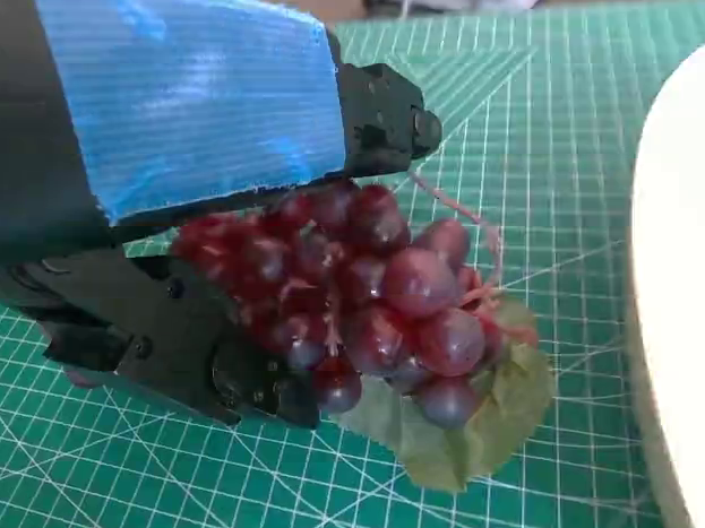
What's the z-distance of point <637, 210> from the camera in cm? Reply in plain English.
Estimated at 10.4 cm.
between point <372, 509> and point <95, 410> which is further from camera
Reply in plain English.
I'd go with point <95, 410>.
Assess if point <612, 182> is at a larger distance from the camera than point <100, 495>.
yes
How far would I have to move to get from point <436, 498> to point <637, 210> in a straight line in cm? Reply in plain English.
approx 10.1 cm
What depth does the camera see point <463, 500> at in cm? Reply in plain English.
About 13.6 cm from the camera.
Say the depth of point <436, 498>. I need it in cm. Reply in plain English.
13.7 cm, roughly.
